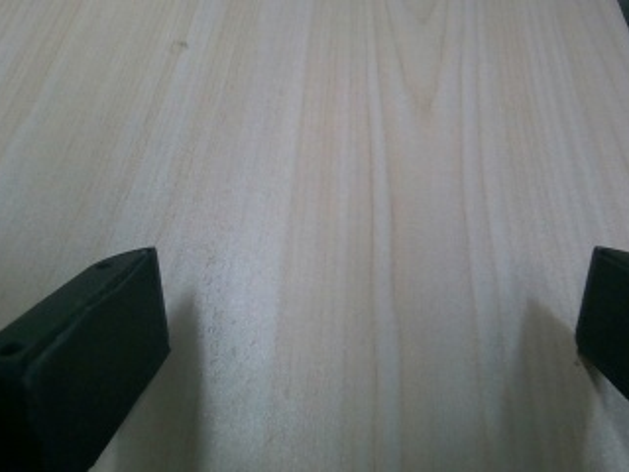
Question: Could you check which is nearer to the camera, the spot at column 282, row 73 or the spot at column 250, row 246?
Answer: The spot at column 250, row 246

Question: Please report the distance between the lens and the spot at column 144, row 122.
Answer: 12.6 cm

Question: distance camera the spot at column 118, row 349
Answer: 7.0 cm

